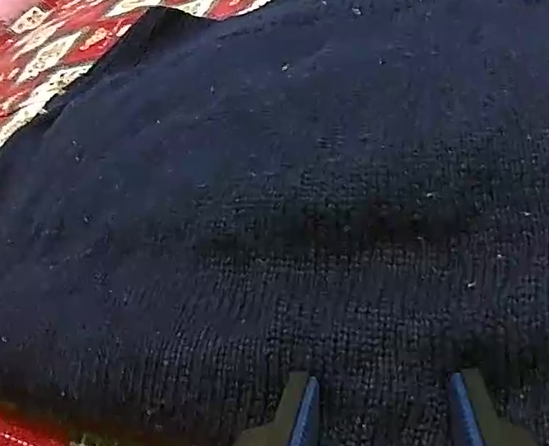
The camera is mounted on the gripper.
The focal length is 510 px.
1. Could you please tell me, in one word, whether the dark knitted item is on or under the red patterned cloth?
On
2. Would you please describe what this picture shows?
A dark navy knitted garment lies spread over a red patterned cloth, with the two tips of a gripper visible at the bottom edge.
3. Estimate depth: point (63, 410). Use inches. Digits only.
5.8
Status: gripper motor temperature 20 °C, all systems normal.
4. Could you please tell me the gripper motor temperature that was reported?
20 °C
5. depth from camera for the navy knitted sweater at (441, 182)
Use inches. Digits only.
5.6
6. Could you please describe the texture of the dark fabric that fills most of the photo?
Ribbed, knitted texture
